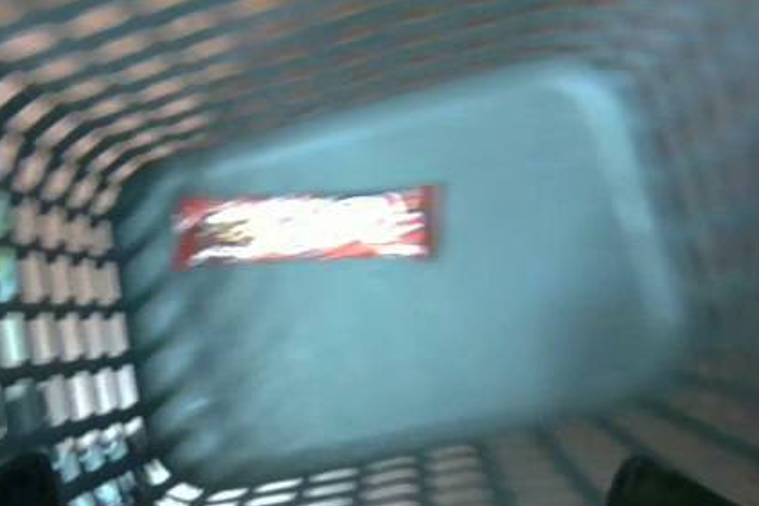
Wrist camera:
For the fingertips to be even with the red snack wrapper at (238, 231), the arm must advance 317 millimetres.
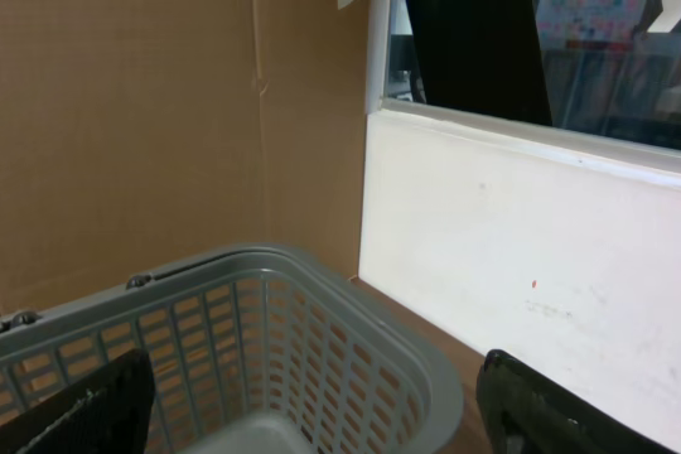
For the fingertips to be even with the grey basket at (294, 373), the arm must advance 299 millimetres.
